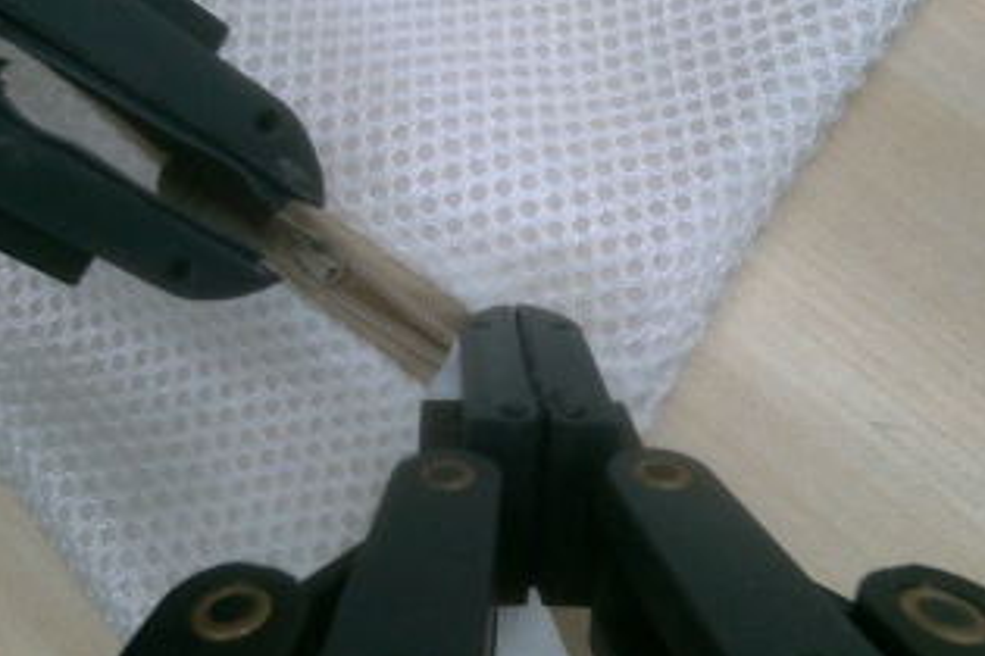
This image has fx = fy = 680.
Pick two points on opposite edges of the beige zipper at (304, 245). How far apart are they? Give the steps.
Actual span ≈ 4.5 cm
Edges: (188, 163), (448, 348)
Apparent span = sqrt((448 - 188)^2 + (348 - 163)^2) = 319 px
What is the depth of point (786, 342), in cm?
11.0
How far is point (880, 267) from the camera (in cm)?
10.9
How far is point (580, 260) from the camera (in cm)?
11.1
